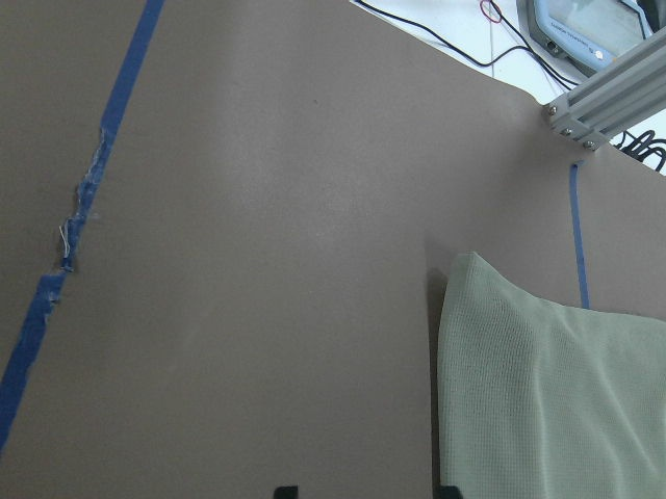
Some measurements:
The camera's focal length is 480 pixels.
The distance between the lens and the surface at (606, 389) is 16 in.
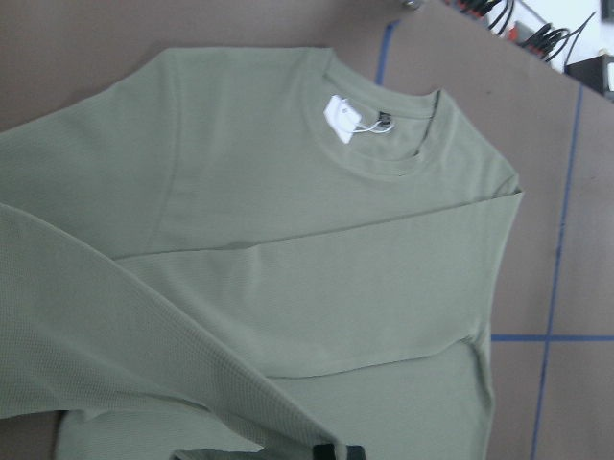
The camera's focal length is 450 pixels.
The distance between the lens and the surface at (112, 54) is 14 in.
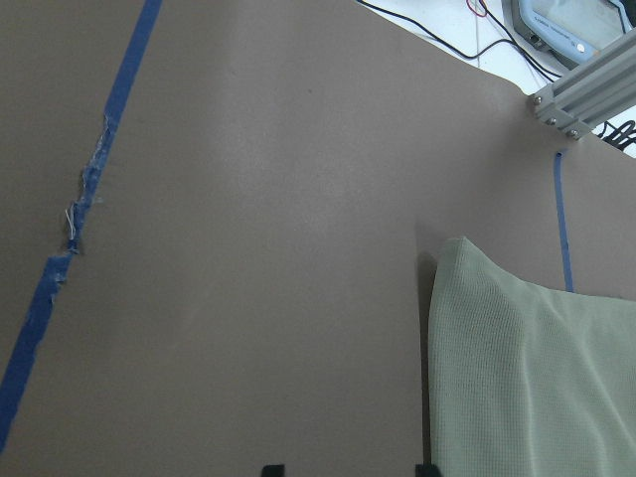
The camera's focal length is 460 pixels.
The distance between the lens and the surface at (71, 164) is 10 in.
